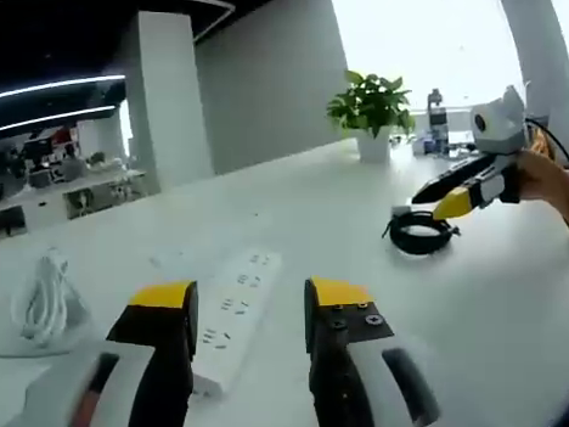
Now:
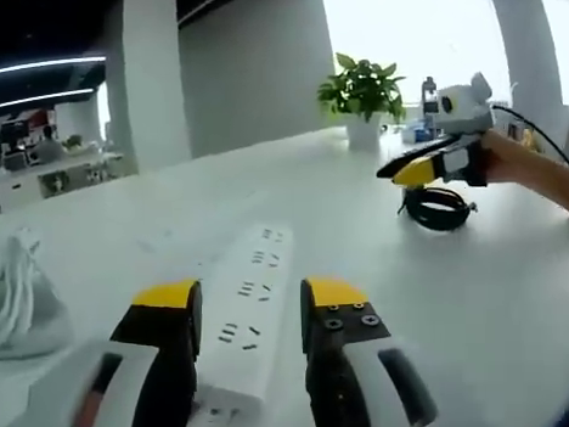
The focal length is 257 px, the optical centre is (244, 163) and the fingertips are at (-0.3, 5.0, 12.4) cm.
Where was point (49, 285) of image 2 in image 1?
[76, 295]
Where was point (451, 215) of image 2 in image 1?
[433, 240]
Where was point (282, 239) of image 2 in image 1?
[269, 262]
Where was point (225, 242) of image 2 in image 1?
[227, 261]
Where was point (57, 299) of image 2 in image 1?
[83, 307]
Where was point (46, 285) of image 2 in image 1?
[74, 295]
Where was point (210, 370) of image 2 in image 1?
[206, 373]
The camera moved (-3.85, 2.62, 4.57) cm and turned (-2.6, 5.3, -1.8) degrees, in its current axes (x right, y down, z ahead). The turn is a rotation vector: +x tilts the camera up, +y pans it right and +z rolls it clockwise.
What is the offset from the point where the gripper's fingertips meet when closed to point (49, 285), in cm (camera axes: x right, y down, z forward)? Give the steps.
Match in image 1: (76, 295)
Lens distortion: too large to triangulate
Depth by eye ≈ 17.0 cm
Right of the camera ≈ -18.5 cm
Down from the camera ≈ 11.6 cm
From the fingertips = (right, down, depth) - fingertips = (-18.5, 11.6, 17.0) - (-0.3, 5.0, 12.4) = (-18.2, 6.6, 4.6) cm
Between the fingers? no
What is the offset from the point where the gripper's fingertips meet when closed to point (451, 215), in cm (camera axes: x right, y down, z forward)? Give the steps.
Match in image 1: (433, 240)
Lens distortion: too large to triangulate
Depth by eye ≈ 22.3 cm
Right of the camera ≈ 24.3 cm
Down from the camera ≈ 6.2 cm
From the fingertips = (right, down, depth) - fingertips = (24.3, 6.2, 22.3) - (-0.3, 5.0, 12.4) = (24.6, 1.2, 9.9) cm
Between the fingers? no
